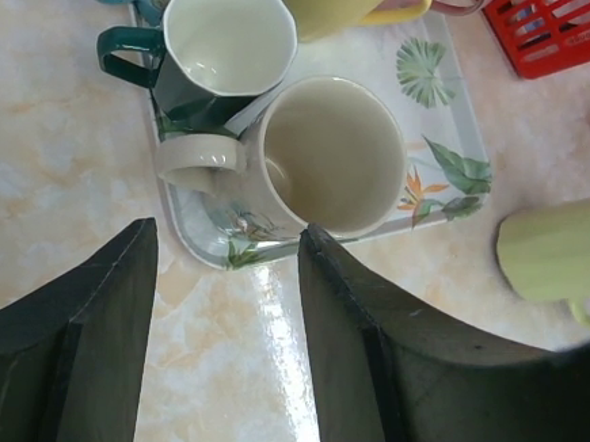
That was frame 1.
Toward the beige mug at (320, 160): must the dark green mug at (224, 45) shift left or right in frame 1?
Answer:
Right
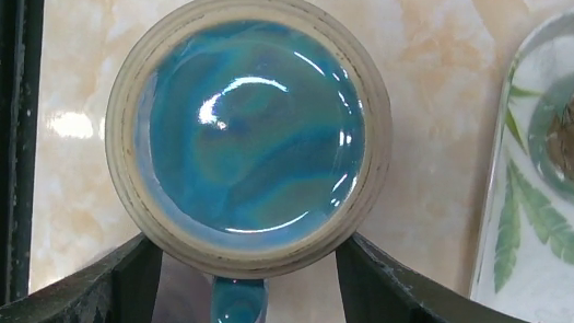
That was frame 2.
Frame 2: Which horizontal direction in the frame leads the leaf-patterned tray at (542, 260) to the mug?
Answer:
Left
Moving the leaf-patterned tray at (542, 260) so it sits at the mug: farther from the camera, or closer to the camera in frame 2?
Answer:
Closer
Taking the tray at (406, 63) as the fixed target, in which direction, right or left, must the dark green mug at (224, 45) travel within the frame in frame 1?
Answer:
Right
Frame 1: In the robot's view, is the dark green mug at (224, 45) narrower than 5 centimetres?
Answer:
No
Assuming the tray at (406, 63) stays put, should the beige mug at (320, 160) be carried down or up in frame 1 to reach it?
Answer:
Up
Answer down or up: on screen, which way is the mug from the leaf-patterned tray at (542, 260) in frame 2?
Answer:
Up
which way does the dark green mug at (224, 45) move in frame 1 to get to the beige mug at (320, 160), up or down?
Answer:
Down
